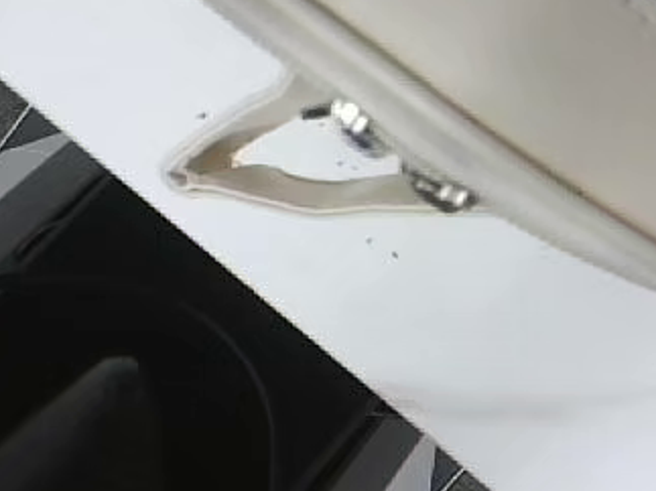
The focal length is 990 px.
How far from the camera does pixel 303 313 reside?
0.289 m

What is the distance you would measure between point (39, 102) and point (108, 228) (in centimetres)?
34.4

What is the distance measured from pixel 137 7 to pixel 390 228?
0.092m

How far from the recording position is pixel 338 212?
280 millimetres

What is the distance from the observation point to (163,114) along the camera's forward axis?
11.19 inches

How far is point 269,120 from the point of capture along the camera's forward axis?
0.277m

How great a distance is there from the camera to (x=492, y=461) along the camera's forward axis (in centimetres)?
28.8

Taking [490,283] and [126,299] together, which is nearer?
[490,283]

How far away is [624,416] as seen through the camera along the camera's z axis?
276 mm

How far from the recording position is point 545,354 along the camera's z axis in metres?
0.277

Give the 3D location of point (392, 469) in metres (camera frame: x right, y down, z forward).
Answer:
(0.048, 0.166, 0.741)

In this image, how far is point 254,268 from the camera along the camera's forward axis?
0.289 m

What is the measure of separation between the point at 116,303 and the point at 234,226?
0.956ft

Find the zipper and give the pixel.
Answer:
(443, 195)

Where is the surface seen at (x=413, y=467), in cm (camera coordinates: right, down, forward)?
(6.6, 17.2, 77.2)

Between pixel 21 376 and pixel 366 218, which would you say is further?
pixel 21 376

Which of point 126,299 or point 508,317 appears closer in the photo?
point 508,317

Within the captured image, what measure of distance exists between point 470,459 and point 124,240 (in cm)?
36.3
